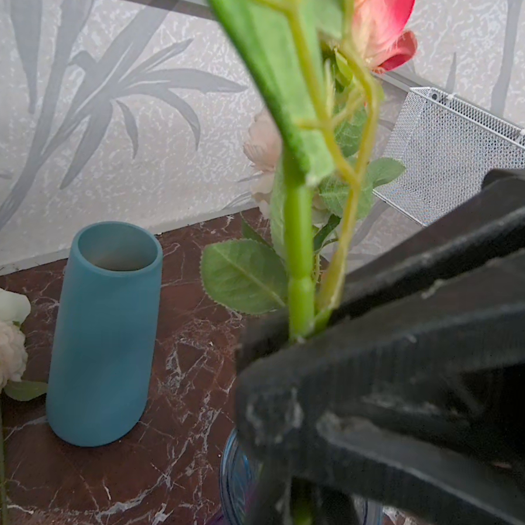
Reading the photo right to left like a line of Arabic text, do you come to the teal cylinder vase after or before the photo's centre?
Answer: After
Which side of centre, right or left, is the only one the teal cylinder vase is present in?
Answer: Left
